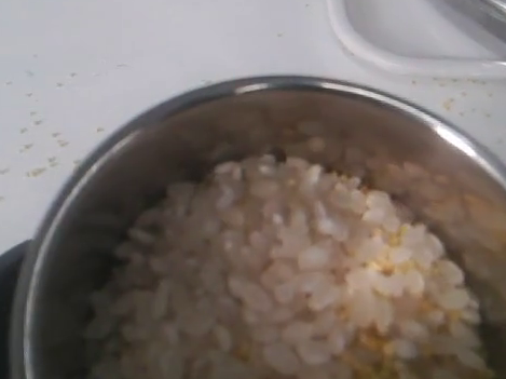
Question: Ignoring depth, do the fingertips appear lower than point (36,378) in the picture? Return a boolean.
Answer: False

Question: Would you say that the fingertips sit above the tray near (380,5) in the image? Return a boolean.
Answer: False

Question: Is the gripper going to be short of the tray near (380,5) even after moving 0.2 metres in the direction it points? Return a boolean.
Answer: False

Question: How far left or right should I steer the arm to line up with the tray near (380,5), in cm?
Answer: right 5.3

